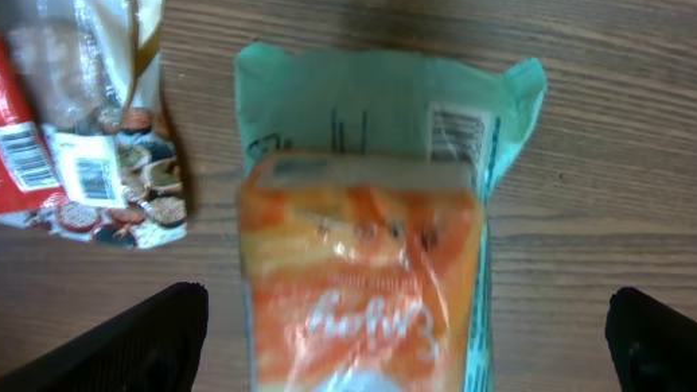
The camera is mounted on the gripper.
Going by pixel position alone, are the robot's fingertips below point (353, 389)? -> no
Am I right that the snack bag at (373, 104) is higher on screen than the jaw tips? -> yes
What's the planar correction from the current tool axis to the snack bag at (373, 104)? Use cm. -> 0.9cm left / 3.5cm up
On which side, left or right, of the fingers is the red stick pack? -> left
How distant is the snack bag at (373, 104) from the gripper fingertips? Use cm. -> roughly 4.9cm
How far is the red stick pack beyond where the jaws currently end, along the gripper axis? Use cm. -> roughly 10.4cm
